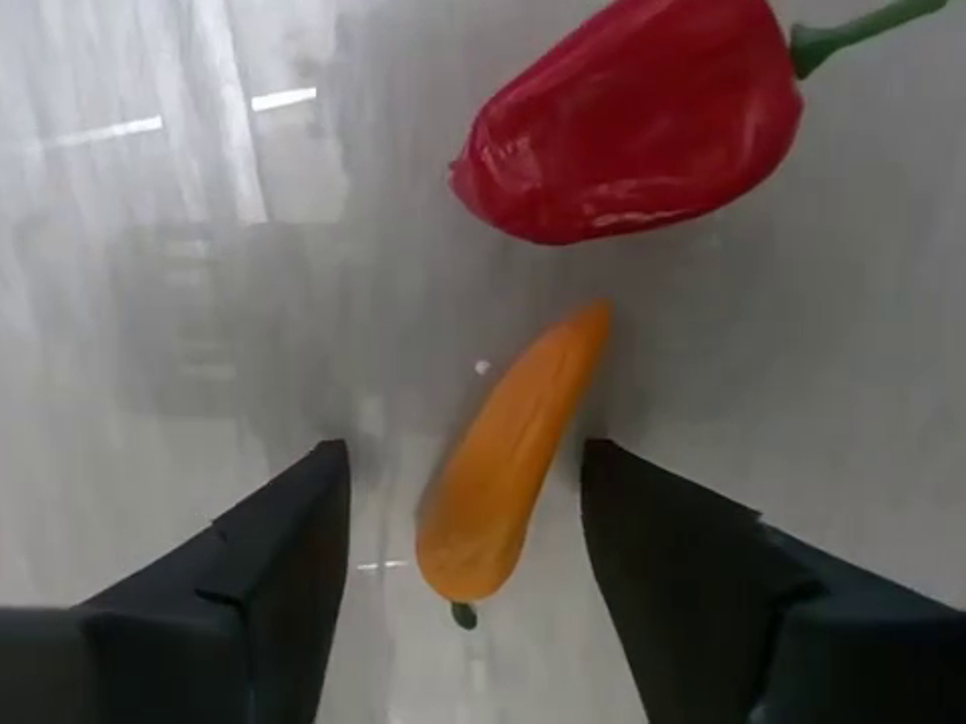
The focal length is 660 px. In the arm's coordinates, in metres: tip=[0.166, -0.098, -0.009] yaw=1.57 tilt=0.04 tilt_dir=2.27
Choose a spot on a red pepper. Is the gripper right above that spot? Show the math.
Red pepper: pixel (630, 121)
Where the gripper would land: (464, 483)
Gap right in the image: about 0.013 m
Gap up in the image: about 0.055 m
Image right, in the arm's axes = (cos(yaw), sin(yaw)) = (cos(1.57), sin(1.57)) = (0.001, 1.000)
Image up, in the arm's axes = (-sin(yaw), cos(yaw)) = (-1.000, 0.001)
Move = gap right * image right + gap up * image up = 0.013 * (0.001, 1.000) + 0.055 * (-1.000, 0.001) = (-0.055, 0.013) m
Goal = tip + move = (0.166, -0.098) + (-0.055, 0.013) = (0.111, -0.085) m
Length of the move = sqrt((-0.055)^2 + 0.013^2) = 0.057 m
Lined up (within 0.02 m)? 0.057 >= 0.02, so no
